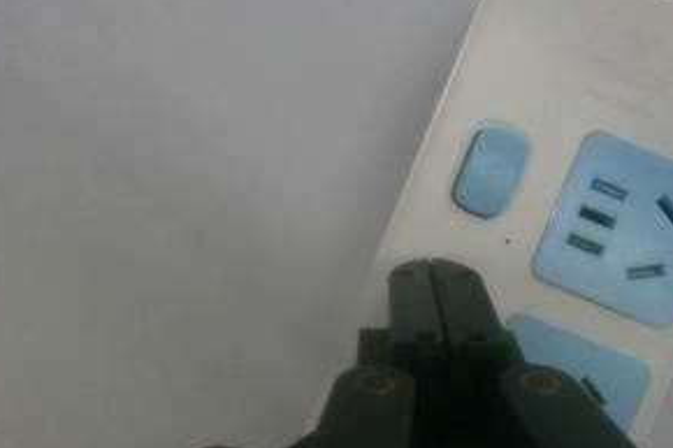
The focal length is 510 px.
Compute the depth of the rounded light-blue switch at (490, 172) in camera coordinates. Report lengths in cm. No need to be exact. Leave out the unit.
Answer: 11
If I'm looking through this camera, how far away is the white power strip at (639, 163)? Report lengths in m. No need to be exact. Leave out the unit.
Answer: 0.11
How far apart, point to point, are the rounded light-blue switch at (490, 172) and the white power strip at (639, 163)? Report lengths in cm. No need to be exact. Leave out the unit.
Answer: 3
